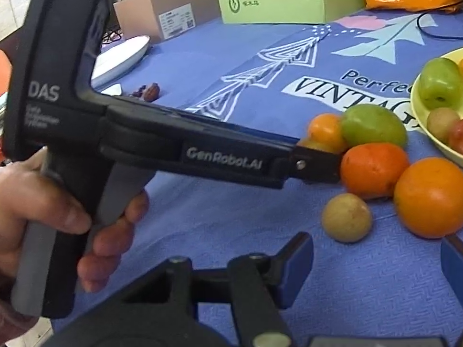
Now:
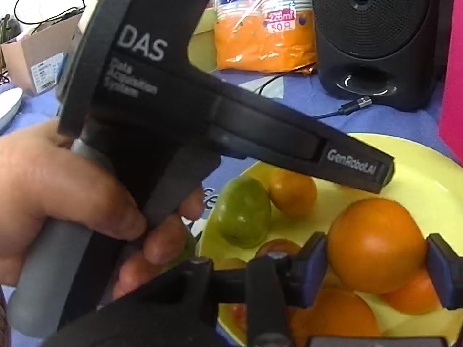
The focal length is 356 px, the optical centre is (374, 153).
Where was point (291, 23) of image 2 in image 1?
out of view
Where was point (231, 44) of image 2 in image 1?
out of view
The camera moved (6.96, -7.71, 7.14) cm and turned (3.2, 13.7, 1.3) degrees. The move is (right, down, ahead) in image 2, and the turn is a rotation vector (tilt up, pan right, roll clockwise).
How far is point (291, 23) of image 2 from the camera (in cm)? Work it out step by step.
In image 1: out of view, so can't triangulate
Depth by eye ≈ 38.7 cm
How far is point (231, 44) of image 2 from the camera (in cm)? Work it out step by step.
In image 1: out of view, so can't triangulate
Depth by eye ≈ 40.6 cm
